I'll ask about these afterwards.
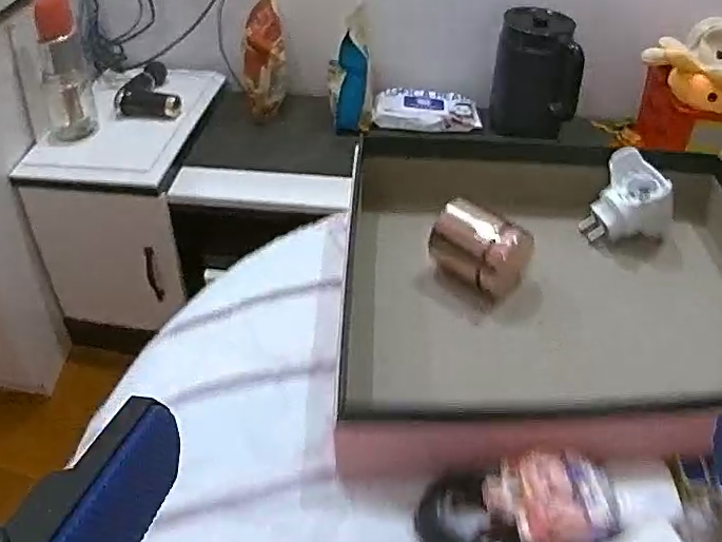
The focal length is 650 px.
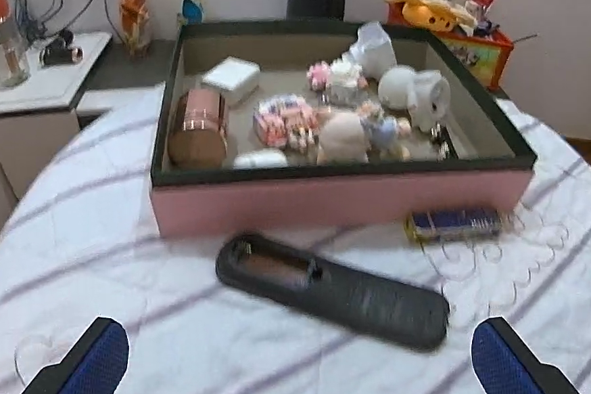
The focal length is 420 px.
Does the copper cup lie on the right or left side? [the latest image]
left
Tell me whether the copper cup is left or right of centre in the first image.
right
